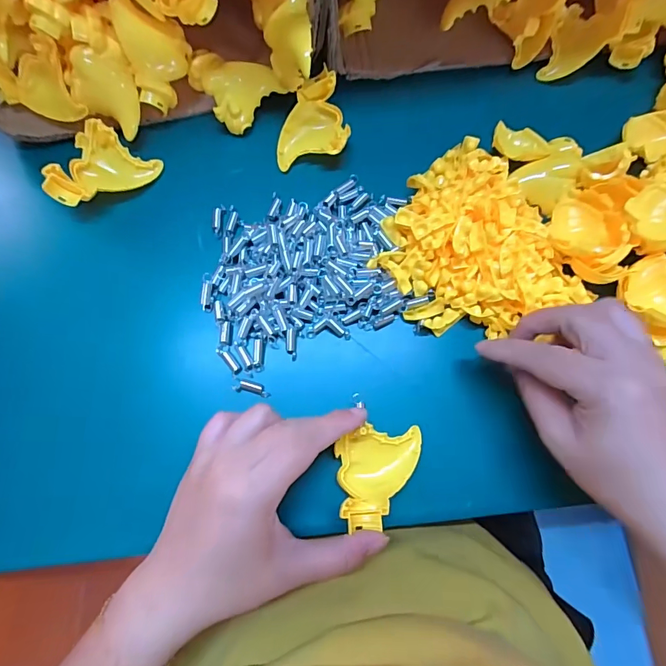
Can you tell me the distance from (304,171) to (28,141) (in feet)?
0.726

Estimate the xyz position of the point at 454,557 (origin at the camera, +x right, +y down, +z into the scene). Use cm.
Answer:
(9.3, 17.2, 32.5)

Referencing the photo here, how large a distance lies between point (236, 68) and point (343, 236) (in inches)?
6.27

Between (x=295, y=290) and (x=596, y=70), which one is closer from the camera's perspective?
(x=295, y=290)

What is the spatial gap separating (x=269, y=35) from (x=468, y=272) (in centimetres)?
22.3

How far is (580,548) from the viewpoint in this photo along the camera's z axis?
1.492ft

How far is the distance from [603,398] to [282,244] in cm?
21.8

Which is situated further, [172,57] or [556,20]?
[556,20]

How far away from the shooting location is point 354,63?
34.8cm

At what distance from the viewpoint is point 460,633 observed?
24.5cm

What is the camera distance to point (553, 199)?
32.5 cm

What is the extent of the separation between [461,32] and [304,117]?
0.152 metres

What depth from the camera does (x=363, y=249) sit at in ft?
1.009

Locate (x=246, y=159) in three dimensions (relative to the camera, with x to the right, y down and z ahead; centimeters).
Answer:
(-6.9, -13.9, 33.6)

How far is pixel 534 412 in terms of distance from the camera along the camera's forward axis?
256 millimetres

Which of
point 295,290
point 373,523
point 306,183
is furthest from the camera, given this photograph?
point 306,183

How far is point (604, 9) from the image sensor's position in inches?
13.95

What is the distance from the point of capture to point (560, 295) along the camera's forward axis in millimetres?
310

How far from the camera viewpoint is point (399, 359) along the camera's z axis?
0.312 metres

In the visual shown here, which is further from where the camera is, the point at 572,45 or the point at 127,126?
the point at 572,45

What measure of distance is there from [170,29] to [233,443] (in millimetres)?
301

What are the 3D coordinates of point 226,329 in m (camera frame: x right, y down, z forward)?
(-0.078, -0.002, 0.308)

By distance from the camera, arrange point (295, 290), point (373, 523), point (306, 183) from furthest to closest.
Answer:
point (306, 183) → point (295, 290) → point (373, 523)
